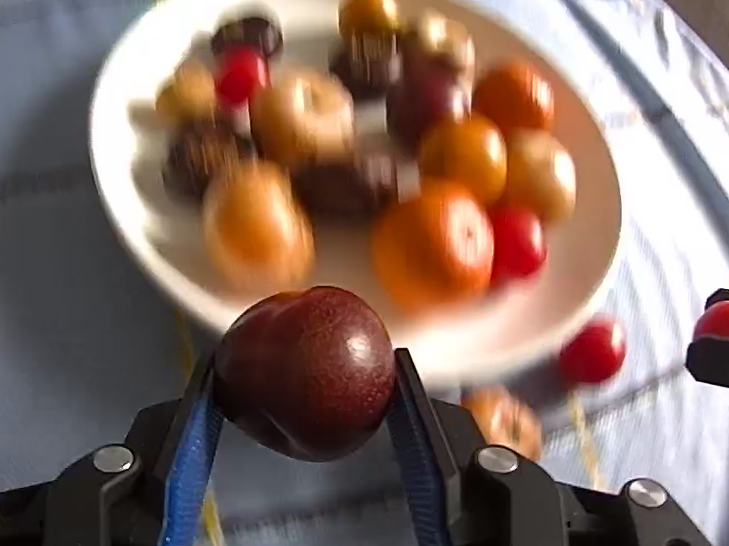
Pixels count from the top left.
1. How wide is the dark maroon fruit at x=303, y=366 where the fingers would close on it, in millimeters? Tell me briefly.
About 37 mm, judging by the image.
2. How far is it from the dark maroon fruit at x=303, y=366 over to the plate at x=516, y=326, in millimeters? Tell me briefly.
Approximately 124 mm.
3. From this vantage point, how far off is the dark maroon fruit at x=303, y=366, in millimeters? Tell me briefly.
It's 98 mm away.
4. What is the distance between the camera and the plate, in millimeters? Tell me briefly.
Close to 188 mm.
